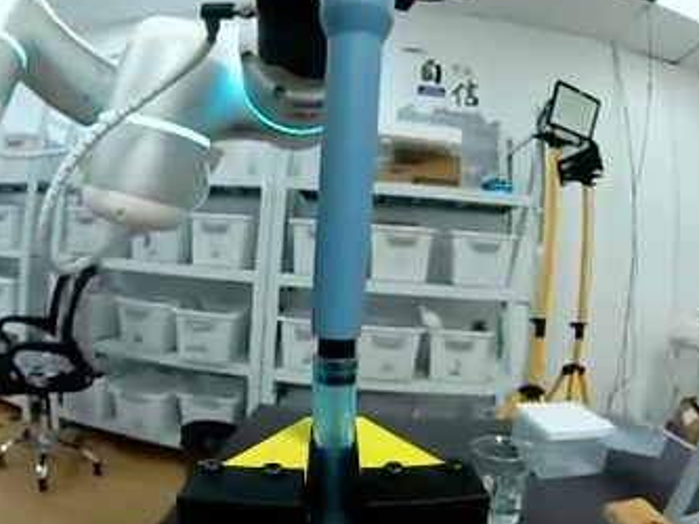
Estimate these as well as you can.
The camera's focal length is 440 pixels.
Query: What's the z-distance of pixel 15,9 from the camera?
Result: 33.6 cm.
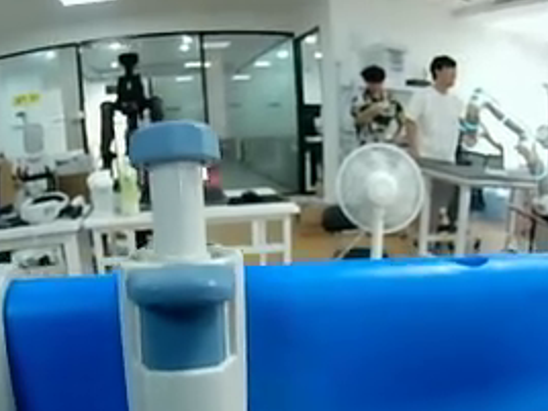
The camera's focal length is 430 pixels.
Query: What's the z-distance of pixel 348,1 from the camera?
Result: 442.1 cm.
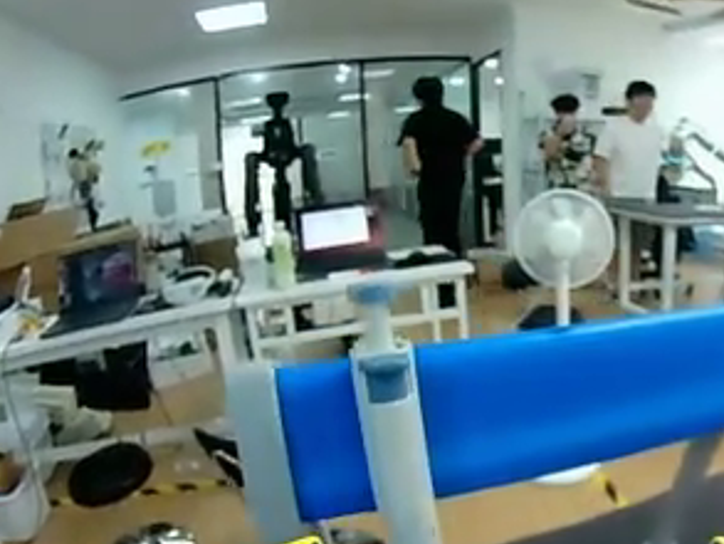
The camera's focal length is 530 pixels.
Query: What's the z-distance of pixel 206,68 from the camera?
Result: 541.0 cm.
